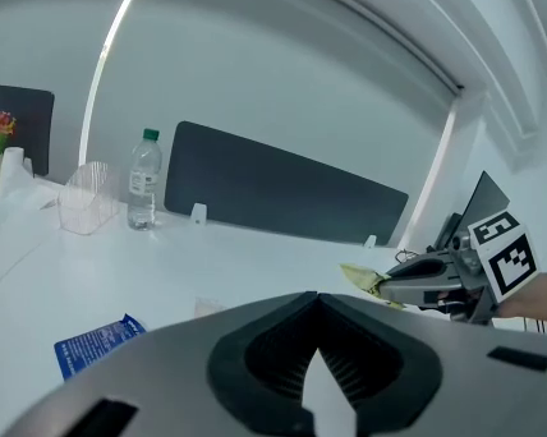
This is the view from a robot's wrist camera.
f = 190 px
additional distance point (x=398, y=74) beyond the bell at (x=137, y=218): not visible
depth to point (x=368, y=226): 648 mm
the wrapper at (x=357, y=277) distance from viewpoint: 229 mm
